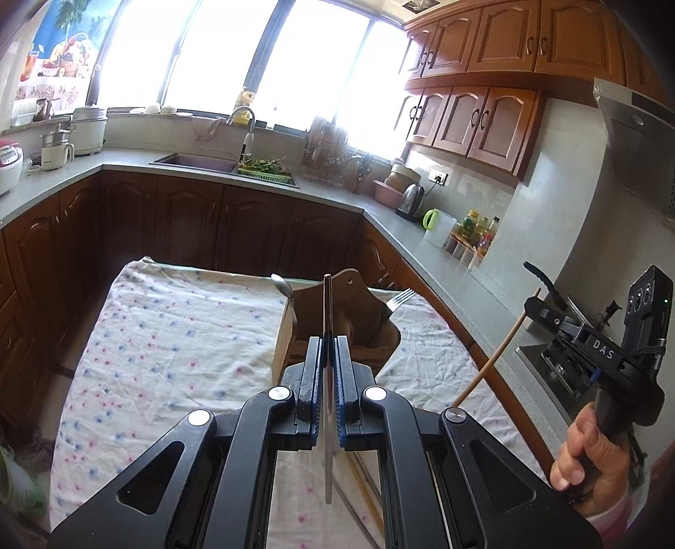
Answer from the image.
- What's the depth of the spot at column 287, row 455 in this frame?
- The spot at column 287, row 455 appears at a camera distance of 26.8 cm.
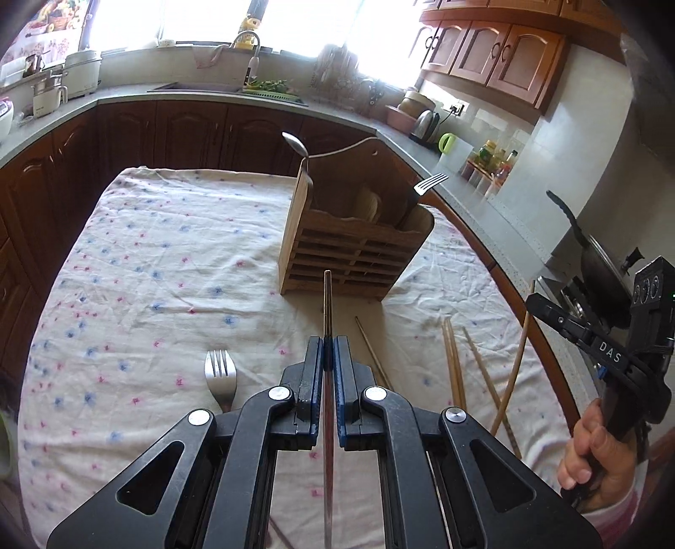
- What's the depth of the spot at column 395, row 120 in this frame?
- The spot at column 395, row 120 appears at a camera distance of 138.1 cm.
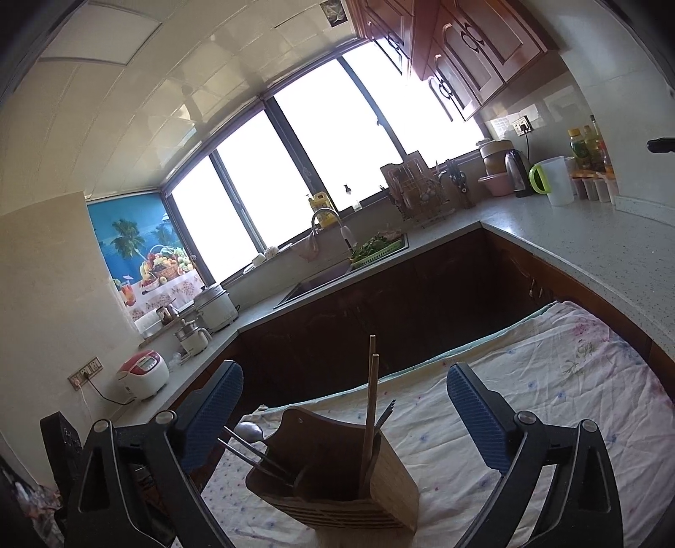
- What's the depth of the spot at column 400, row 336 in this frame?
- The spot at column 400, row 336 appears at a camera distance of 127.1 cm.
